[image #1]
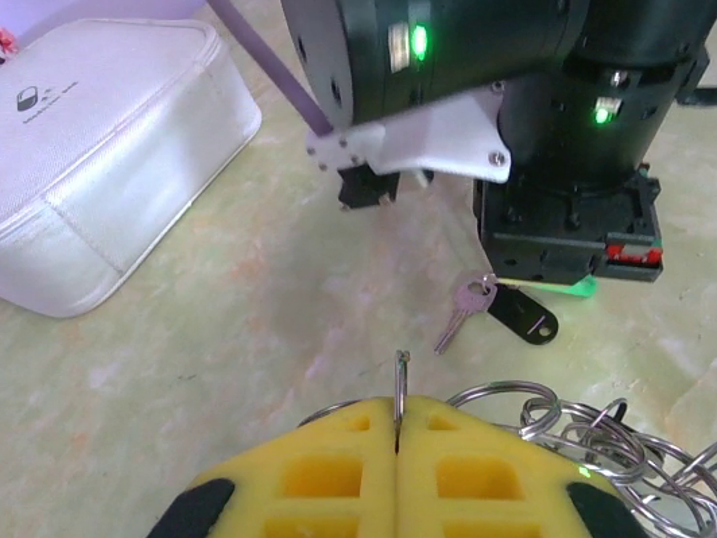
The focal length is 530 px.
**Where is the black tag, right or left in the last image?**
right

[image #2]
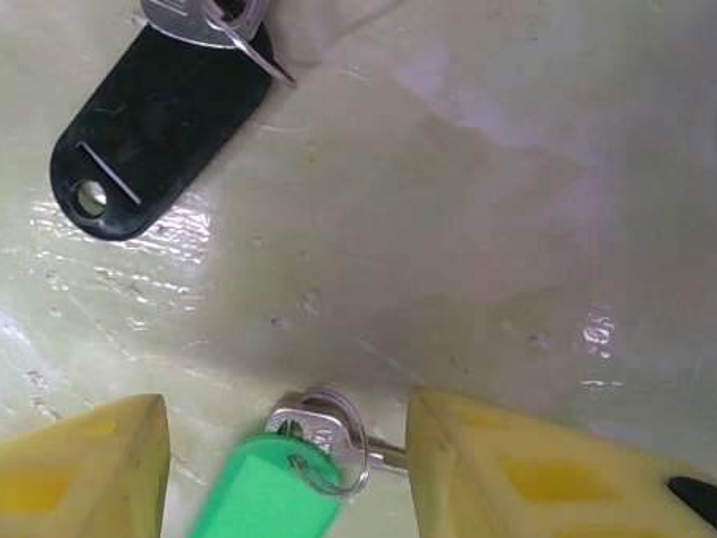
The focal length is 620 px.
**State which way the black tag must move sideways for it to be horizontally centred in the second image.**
right

